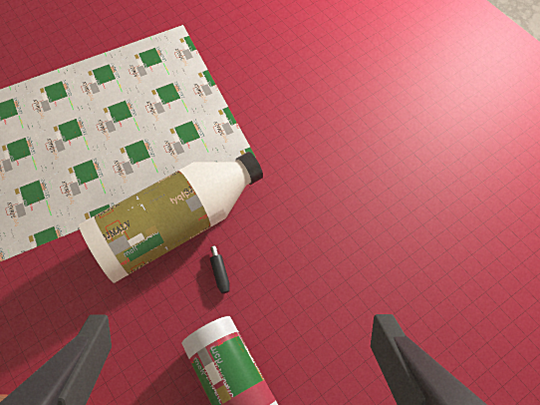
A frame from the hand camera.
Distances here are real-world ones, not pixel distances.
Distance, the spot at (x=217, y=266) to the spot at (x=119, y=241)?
9cm
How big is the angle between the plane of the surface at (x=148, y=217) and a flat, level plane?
16 degrees
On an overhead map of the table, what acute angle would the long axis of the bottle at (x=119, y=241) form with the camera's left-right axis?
34 degrees
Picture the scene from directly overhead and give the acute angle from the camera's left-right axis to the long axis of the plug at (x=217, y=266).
72 degrees
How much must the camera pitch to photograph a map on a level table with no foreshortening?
26 degrees
